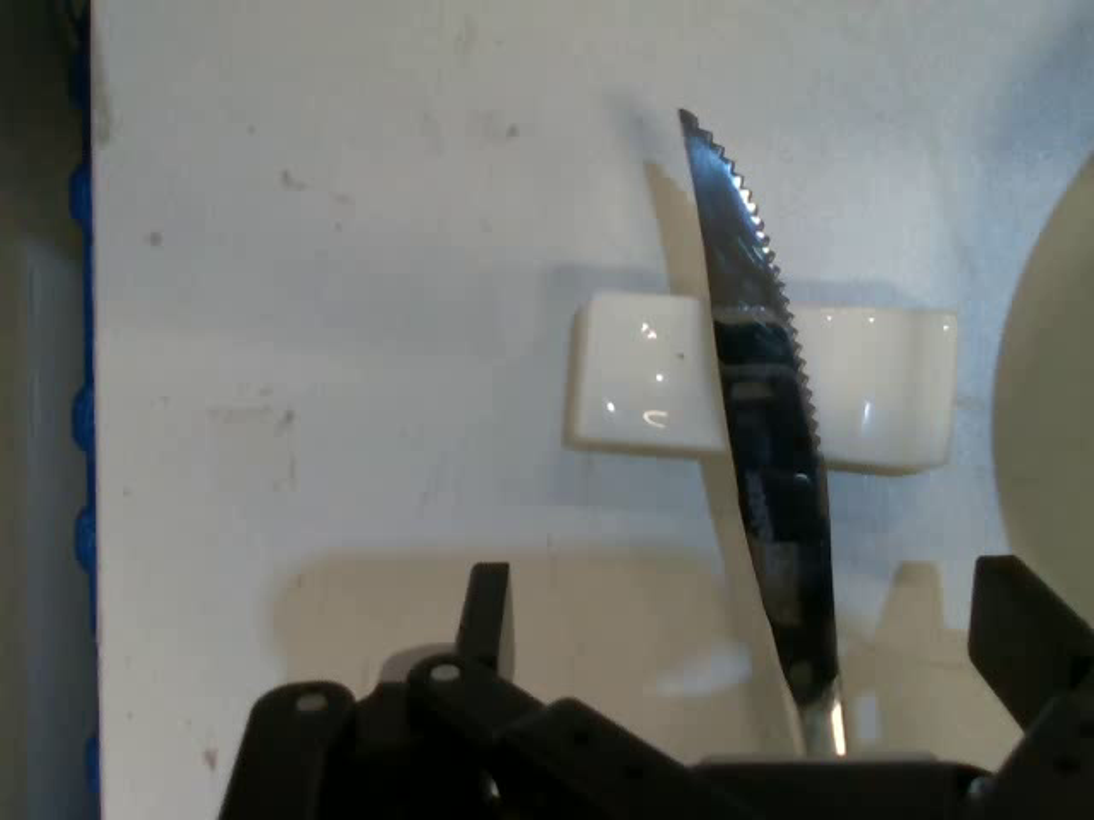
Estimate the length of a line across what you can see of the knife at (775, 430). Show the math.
Physical span ≈ 1.6 cm
Edges: (730, 437), (815, 424)
Apparent span = √((815 - 730)² + (437 - 424)²) = 86 px
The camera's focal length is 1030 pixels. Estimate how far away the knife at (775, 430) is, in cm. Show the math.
Distance from the camera = focal length · physical span / apparent span = 1030 · 1.6 / 86 = 19.2 cm
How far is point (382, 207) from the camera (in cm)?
22.7
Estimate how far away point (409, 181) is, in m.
0.23
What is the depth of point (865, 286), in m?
0.21
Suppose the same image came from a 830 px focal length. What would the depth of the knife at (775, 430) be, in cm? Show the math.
Distance from the camera = focal length · physical span / apparent span = 830 · 1.6 / 86 = 15.4 cm
